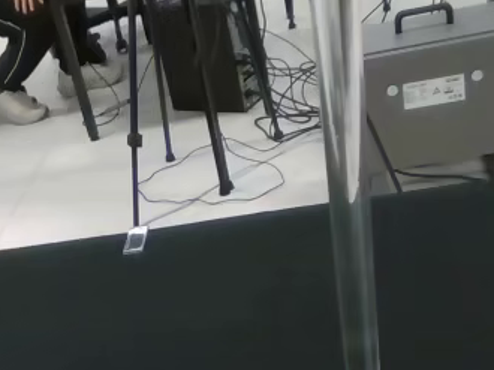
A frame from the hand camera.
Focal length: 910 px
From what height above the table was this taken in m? 0.369 metres
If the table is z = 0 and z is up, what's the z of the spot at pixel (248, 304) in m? 0.000 metres
